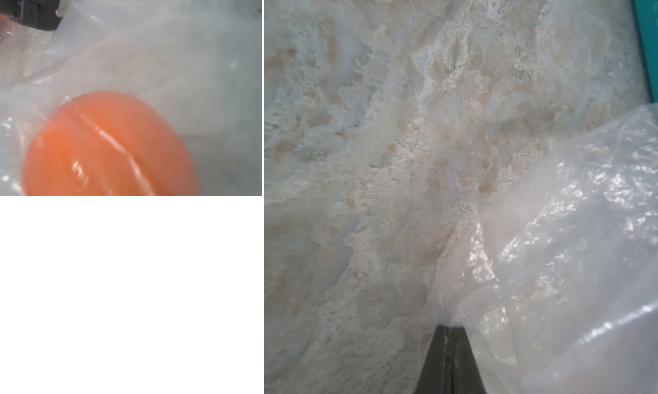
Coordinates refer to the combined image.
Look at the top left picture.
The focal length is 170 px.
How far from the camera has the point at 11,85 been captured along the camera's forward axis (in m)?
0.23

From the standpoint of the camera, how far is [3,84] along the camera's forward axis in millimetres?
244

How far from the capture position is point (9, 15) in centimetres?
16.0

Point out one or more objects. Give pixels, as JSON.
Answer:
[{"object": "orange", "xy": [107, 154]}]

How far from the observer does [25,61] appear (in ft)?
0.82

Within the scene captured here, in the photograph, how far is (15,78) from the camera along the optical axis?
0.794 ft
